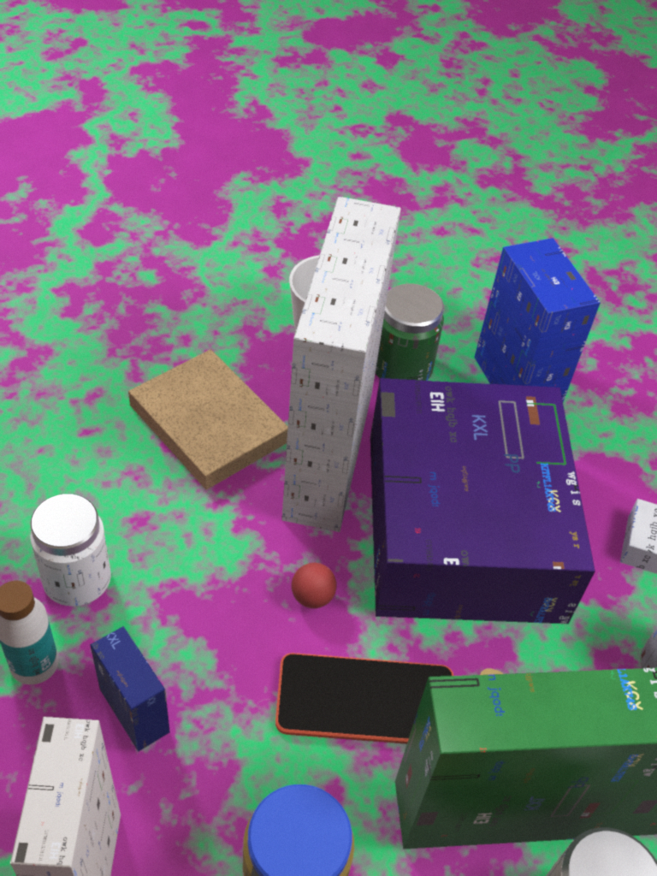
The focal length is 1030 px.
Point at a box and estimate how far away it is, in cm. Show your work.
Location: (535, 318)
Endpoints: (522, 385), (559, 245)
Apparent size = √((559 − 522)² + (385 − 245)²) = 145 px
Real size ≈ 15.0 cm
Distance = focal length × real size / apparent size = 1030 × 15.0 / 145 = 106.6 cm
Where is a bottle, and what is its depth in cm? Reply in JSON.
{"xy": [26, 635], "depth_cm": 84.4}
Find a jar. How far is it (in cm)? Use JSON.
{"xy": [410, 333], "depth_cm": 109.9}
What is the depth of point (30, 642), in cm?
85.3
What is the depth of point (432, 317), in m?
1.095
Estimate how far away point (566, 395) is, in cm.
117.6
